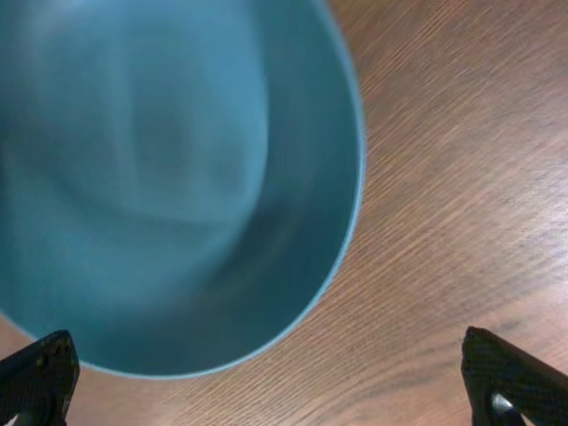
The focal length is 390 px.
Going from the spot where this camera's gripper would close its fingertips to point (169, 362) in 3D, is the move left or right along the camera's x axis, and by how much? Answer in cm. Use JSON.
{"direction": "left", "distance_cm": 4.8}

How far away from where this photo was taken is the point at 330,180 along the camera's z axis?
165 mm

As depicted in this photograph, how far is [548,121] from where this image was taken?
16.6cm

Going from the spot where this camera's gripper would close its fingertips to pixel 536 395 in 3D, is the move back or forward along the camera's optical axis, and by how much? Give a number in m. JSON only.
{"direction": "back", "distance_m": 0.025}

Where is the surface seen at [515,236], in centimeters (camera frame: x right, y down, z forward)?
(10.5, 1.1, 18.1)

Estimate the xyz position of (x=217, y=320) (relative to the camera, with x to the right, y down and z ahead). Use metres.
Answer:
(-0.034, 0.054, 0.191)

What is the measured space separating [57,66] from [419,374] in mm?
245

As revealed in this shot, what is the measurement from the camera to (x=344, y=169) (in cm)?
15.8

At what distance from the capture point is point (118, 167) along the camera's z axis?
7.80 inches

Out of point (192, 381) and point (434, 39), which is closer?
point (434, 39)

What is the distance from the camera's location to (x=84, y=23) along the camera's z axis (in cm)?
17.7

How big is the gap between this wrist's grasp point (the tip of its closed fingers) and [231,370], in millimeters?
144

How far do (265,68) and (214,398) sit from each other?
0.191 m

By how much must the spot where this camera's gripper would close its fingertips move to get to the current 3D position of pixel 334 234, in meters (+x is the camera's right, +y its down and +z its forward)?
(0.027, -0.025, 0.067)

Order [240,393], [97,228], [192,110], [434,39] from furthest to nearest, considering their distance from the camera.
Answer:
[240,393] > [97,228] > [192,110] > [434,39]

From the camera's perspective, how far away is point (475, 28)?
0.159m

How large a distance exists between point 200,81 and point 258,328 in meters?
0.118

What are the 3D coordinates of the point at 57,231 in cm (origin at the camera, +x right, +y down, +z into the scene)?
(-12.2, 1.0, 19.9)

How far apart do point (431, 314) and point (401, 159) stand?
0.264 ft

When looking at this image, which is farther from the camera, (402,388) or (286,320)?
(402,388)

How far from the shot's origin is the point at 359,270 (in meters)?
0.196

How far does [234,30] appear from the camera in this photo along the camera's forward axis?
168mm

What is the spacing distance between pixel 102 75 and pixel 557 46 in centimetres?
20.1

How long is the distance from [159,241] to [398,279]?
4.98 inches

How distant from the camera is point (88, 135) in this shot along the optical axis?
0.195 metres

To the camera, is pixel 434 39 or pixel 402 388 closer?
pixel 434 39

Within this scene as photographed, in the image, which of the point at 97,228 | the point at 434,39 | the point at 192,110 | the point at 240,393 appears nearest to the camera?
the point at 434,39
